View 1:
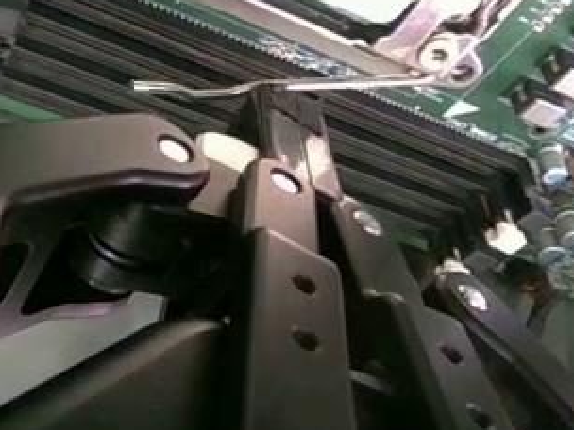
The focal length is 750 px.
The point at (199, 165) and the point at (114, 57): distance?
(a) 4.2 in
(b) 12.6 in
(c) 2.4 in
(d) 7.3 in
(c)
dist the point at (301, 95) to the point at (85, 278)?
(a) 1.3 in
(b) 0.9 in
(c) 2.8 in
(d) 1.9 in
(c)
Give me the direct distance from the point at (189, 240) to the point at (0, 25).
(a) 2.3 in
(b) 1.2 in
(a)
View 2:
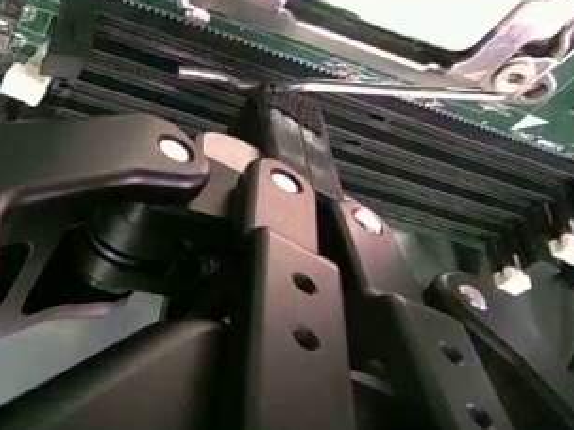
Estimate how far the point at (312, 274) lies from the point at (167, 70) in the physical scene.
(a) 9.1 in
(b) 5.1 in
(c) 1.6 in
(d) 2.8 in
(d)
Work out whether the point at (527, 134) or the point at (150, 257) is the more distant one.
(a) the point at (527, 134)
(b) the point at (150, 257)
(a)
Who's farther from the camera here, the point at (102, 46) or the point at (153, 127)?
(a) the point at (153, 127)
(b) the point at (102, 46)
(b)
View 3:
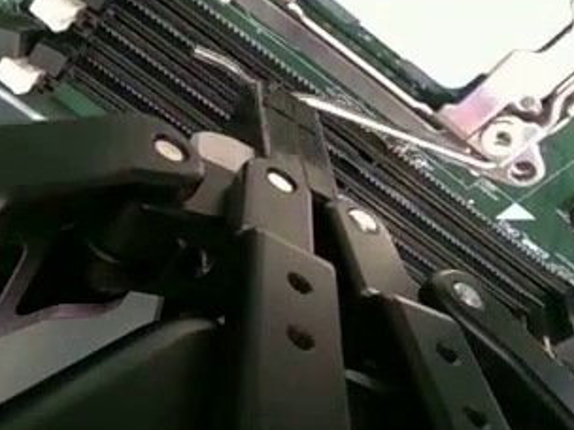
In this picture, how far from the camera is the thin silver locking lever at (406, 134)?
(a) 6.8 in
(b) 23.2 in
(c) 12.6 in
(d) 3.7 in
(a)
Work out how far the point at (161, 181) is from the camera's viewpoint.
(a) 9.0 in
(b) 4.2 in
(b)
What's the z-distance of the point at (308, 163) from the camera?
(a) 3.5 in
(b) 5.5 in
(b)
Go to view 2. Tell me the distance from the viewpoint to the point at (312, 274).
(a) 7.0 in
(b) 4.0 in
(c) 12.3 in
(b)
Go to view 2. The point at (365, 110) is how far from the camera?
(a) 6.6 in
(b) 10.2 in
(a)
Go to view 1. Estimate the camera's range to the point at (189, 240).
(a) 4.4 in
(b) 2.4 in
(a)
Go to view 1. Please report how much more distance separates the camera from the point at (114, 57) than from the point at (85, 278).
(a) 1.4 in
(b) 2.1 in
(b)
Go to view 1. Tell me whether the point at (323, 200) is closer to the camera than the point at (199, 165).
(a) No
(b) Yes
(a)
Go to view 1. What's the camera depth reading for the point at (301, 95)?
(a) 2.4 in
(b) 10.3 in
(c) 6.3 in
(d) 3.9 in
(c)
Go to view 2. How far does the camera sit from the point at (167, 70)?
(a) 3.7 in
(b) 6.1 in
(b)
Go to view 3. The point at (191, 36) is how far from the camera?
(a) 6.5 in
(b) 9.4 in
(a)
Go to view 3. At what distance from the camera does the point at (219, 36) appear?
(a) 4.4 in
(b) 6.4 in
(b)
